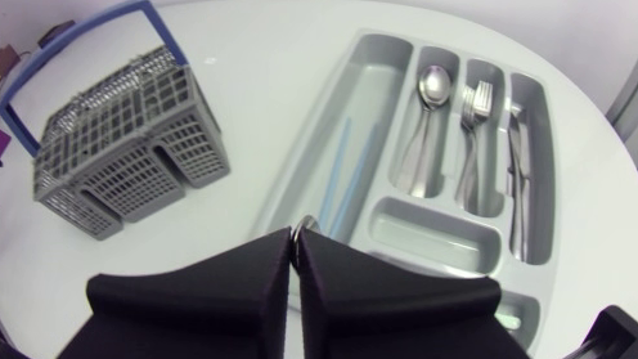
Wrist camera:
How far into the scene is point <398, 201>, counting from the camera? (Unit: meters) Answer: 0.252 metres.
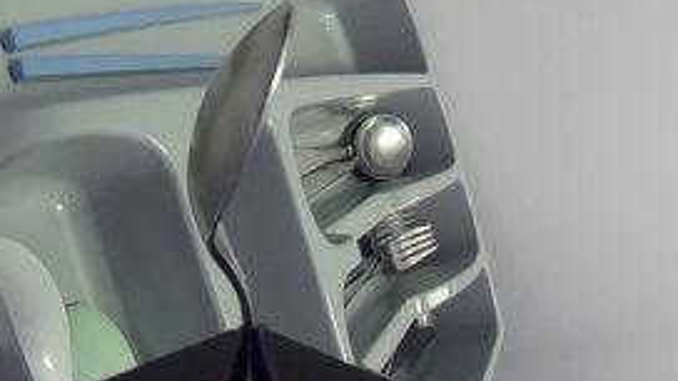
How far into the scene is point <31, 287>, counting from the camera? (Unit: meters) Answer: 0.122 metres.
